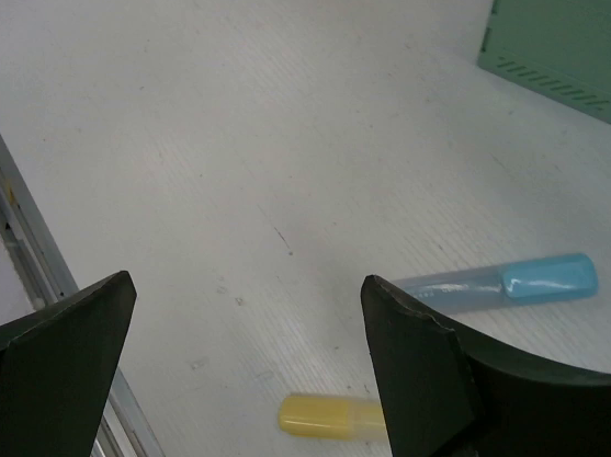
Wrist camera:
> Which is nearer to the fingertips of the gripper, the blue highlighter at (x=565, y=277) or the yellow highlighter at (x=309, y=416)?
The yellow highlighter.
